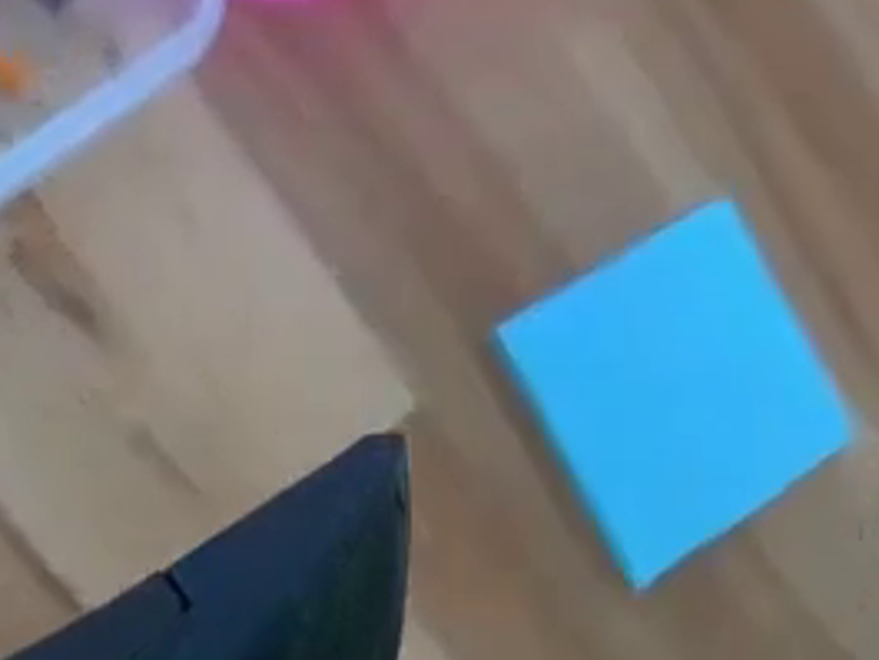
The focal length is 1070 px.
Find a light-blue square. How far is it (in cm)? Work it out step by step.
Position in the image: (681, 386)
Endpoints: (606, 261), (749, 515)
Span in pixels = sqrt((749 - 606)**2 + (515 - 261)**2) = 291 px
True span ~ 7.9 cm
Distance from the camera = focal length * true span / span in pixels = 1070 * 7.9 / 291 = 29.0 cm
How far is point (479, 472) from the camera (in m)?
0.27
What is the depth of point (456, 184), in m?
0.28
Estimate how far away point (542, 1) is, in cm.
29.3
